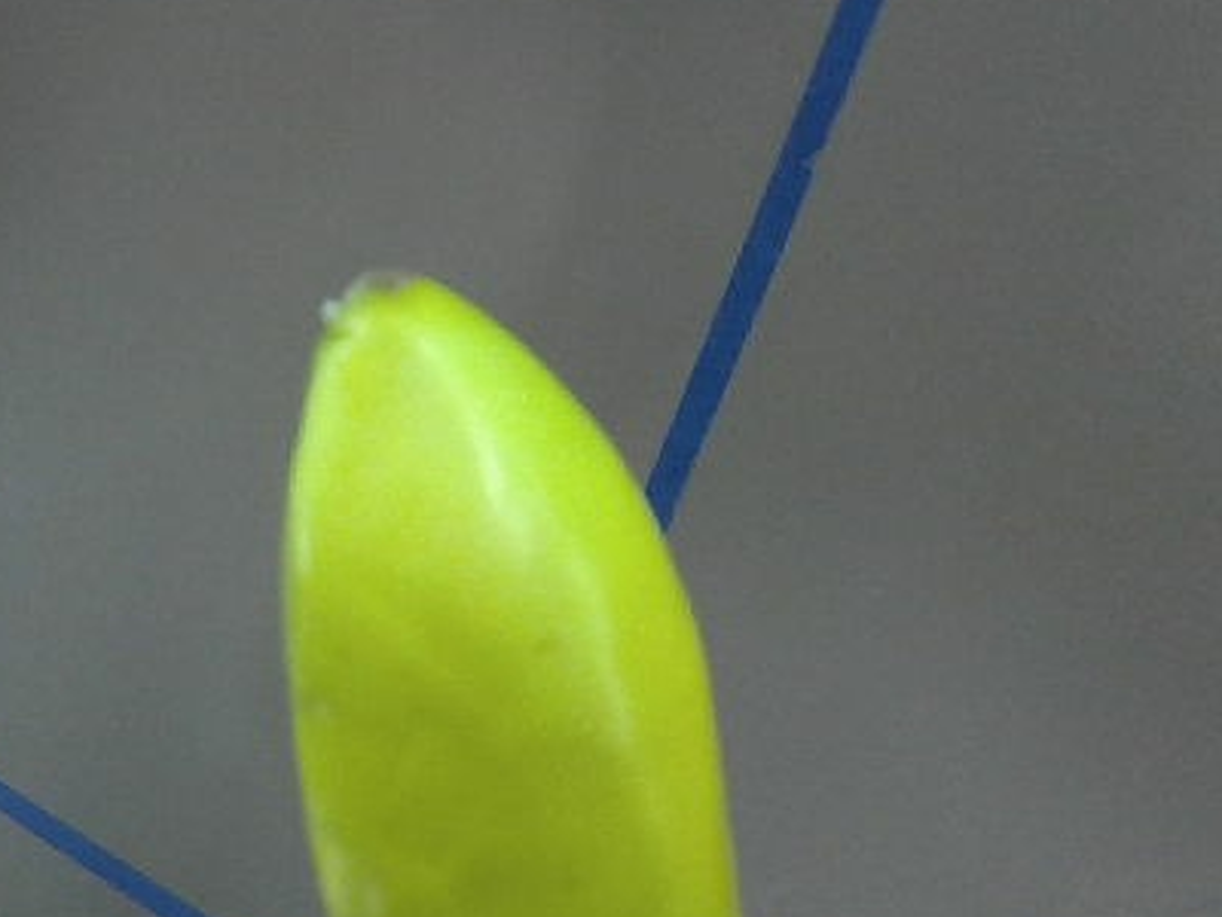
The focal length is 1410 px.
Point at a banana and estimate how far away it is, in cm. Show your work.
Location: (505, 741)
Endpoints: (293, 701), (702, 645)
Size in the image = sqrt((702 - 293)^2 + (701 - 645)^2) = 413 px
True size: about 4.0 cm
Distance from the camera = focal length * true size / size in the image = 1410 * 4.0 / 413 = 13.7 cm
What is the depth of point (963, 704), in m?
0.36
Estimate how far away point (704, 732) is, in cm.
13.6
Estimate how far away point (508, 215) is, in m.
0.40
